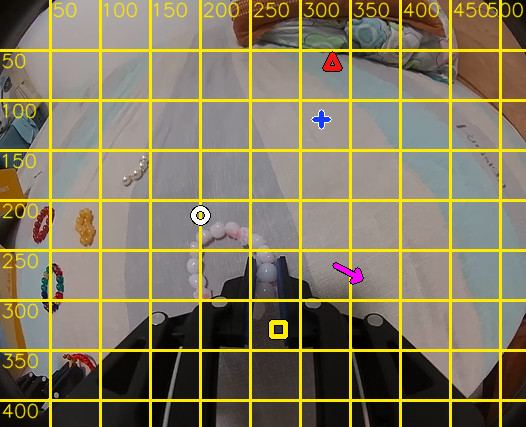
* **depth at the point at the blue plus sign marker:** 226mm
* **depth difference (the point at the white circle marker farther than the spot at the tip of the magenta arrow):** 35mm
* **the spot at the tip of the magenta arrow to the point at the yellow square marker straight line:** 67mm
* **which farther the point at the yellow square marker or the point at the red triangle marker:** the point at the red triangle marker
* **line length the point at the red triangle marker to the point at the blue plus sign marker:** 345mm
